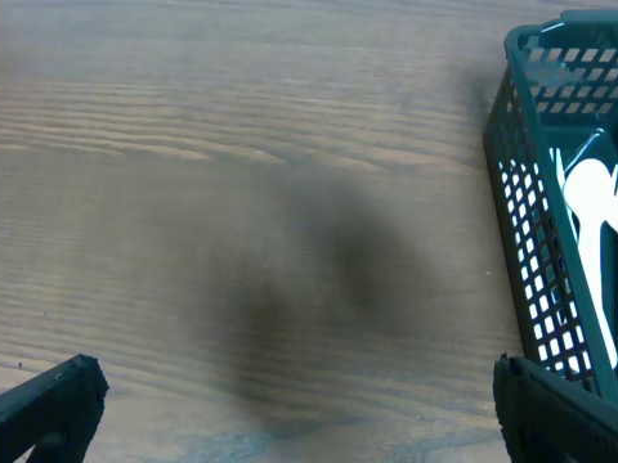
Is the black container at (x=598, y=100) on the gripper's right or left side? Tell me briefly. Right, no doubt.
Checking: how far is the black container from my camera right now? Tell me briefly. Around 315 millimetres.
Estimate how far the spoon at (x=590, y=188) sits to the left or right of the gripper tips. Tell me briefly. Something like 219 millimetres right.
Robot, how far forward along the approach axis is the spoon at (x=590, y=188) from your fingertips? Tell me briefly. 220 millimetres more.
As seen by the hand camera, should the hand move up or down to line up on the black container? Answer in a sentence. Move up in the image.
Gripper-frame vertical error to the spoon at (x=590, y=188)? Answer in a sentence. Move 34 millimetres down.
